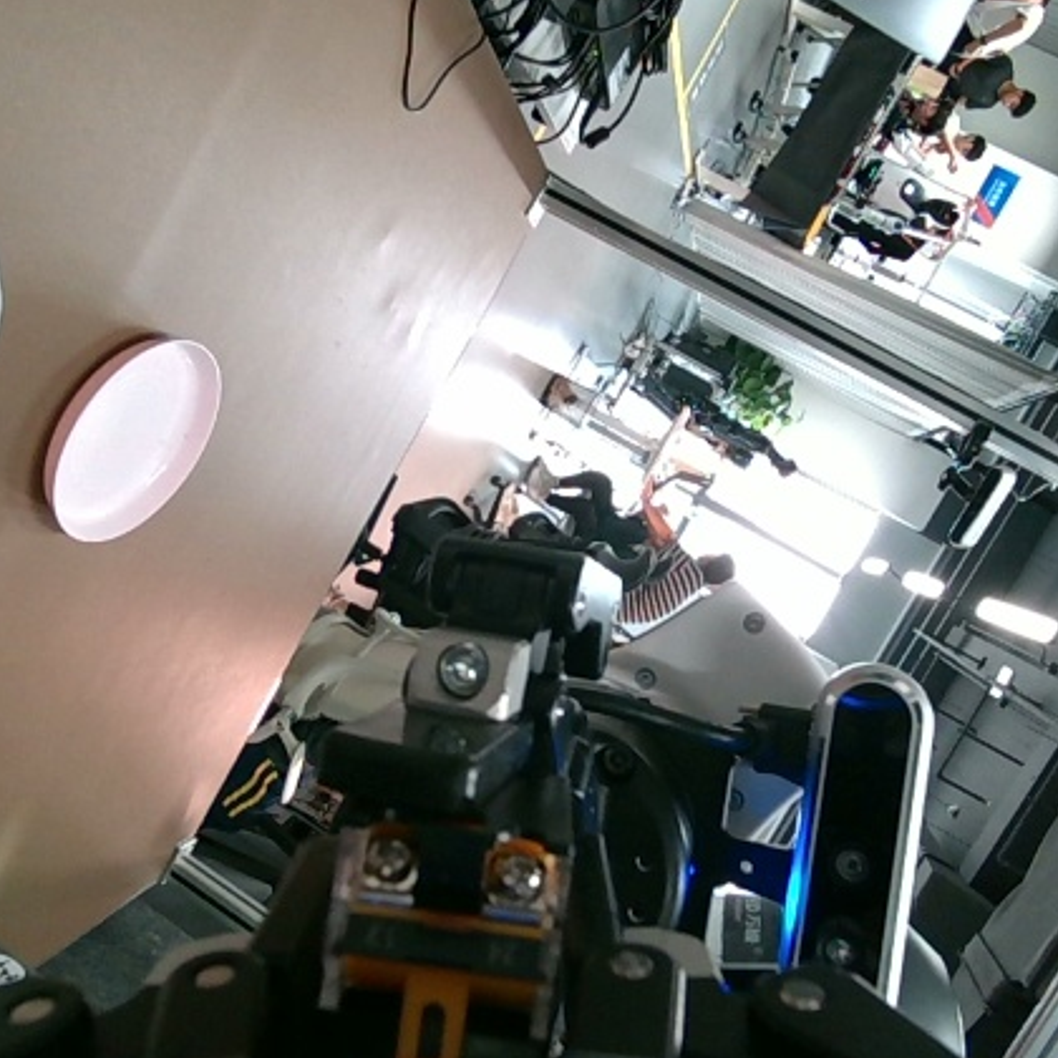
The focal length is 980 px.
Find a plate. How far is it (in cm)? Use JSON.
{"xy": [132, 437], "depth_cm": 81.4}
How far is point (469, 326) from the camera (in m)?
1.489
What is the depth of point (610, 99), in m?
1.410
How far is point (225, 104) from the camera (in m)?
0.707
